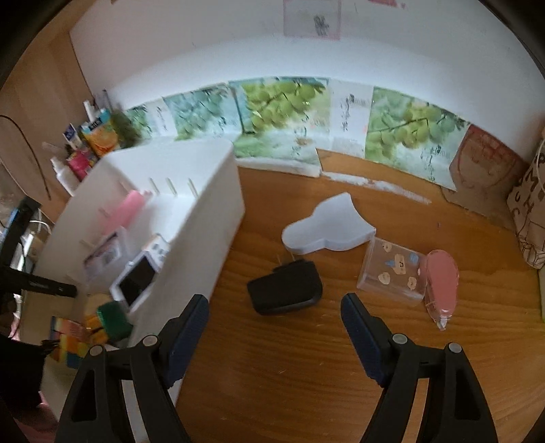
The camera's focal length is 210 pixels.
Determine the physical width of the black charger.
4cm
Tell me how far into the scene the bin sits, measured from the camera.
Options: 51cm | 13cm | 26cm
13cm
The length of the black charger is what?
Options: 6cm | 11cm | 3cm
6cm
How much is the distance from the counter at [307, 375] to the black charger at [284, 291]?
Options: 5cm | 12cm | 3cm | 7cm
7cm
